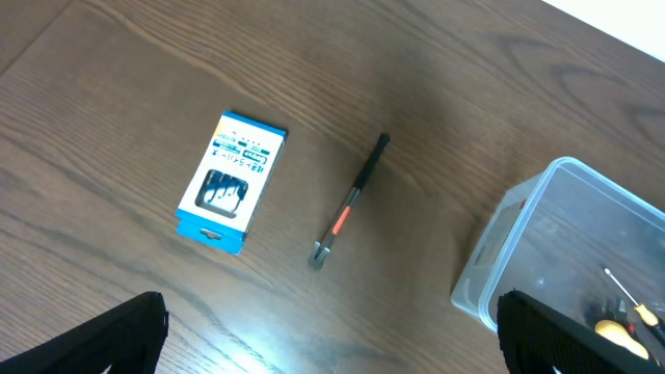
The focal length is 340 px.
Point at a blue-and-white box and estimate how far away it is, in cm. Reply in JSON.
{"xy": [218, 207], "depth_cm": 37.1}
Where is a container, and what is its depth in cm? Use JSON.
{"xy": [572, 226], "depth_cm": 41.5}
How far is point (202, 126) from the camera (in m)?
0.412
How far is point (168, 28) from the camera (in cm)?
43.9
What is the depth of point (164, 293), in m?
0.365
